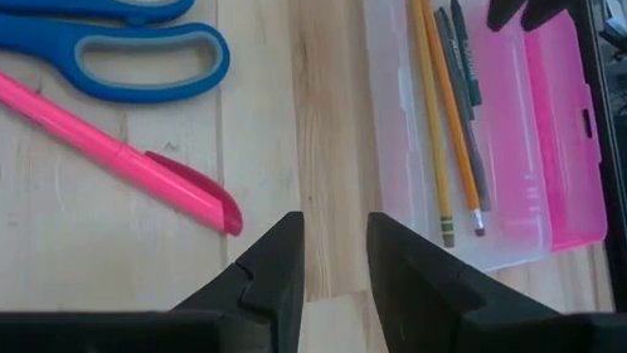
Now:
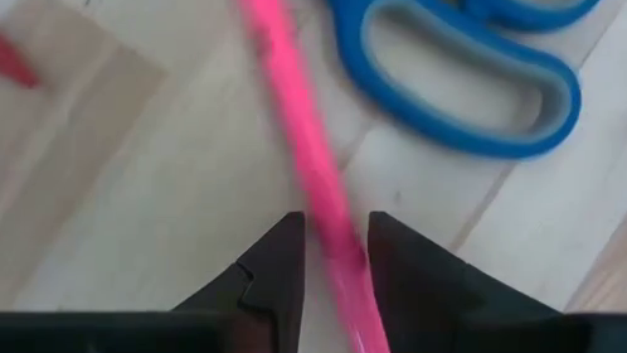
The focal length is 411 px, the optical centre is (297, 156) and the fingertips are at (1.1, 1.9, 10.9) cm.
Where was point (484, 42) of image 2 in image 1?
[153, 36]
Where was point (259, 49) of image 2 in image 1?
[8, 105]
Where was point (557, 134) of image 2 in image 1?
[224, 59]
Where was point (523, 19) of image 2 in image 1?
[166, 13]
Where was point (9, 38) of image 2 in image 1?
out of view
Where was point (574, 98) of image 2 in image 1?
[218, 38]
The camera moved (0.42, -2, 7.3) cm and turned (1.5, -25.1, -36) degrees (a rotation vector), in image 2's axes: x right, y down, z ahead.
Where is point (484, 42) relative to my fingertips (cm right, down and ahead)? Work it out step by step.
Same point in image 1: (153, 36)
Lens distortion: small
Corrected for the turn = (153, 36) rotated by (-1.5, 25.1, 36) degrees = (420, 43)
Parallax in x = 420 - 484 = -64 px
Pixels from centre = 420 - 297 = 123 px
Depth = (focal length * move right - pixels from centre * move ahead) / parallax = (411 * 0.42 - 123 * 7.3) / (-64) = (172.62 - 897.9) / (-64) = -725.28 / (-64) = 11.3 cm
Right of the camera = (x - centre x) * depth / focal length = (484 - 297) * 11.3 / 411 = 5.1 cm
Down from the camera = (y - centre y) * depth / focal length = (42 - 156) * 11.3 / 411 = -3.1 cm
From the fingertips = (right, down, depth) - fingertips = (5.1, -3.1, 11.3) - (1.1, 1.9, 10.9) = (4.0, -5.0, 0.4) cm
Between the fingers? no
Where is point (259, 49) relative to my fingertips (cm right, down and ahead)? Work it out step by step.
Same point in image 1: (8, 105)
Lens distortion: too large to triangulate
Estimated depth ~ 10.6 cm
Right of the camera = (x - centre x) * depth / focal length = (259 - 297) * 10.6 / 411 = -1.0 cm
Down from the camera = (y - centre y) * depth / focal length = (49 - 156) * 10.6 / 411 = -2.8 cm
From the fingertips = (right, down, depth) - fingertips = (-1.0, -2.8, 10.6) - (1.1, 1.9, 10.9) = (-2.1, -4.7, -0.3) cm
Between the fingers? no
